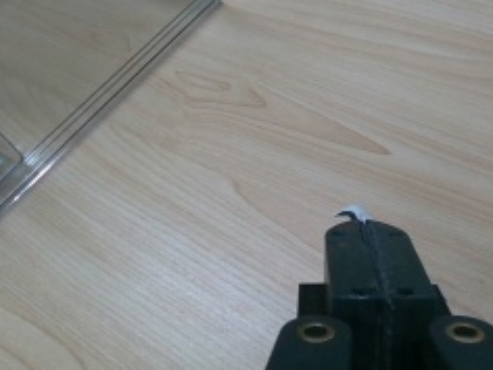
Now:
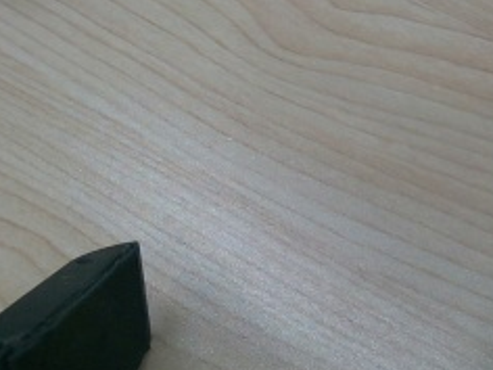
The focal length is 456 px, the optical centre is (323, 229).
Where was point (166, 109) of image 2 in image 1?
out of view
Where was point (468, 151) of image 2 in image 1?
out of view
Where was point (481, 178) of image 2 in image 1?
out of view
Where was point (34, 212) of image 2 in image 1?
out of view
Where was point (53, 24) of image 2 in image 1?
out of view
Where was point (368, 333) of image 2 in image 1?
out of view
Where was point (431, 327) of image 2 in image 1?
out of view
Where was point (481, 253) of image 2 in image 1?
out of view
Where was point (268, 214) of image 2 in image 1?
out of view
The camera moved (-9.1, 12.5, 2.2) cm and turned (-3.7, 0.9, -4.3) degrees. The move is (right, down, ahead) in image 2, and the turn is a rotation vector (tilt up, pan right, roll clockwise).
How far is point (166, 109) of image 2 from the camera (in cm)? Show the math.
Same point in image 1: out of view, so can't triangulate
Depth ≈ 12.8 cm
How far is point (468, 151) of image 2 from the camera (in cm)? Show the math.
Same point in image 1: out of view, so can't triangulate
Depth ≈ 12.1 cm
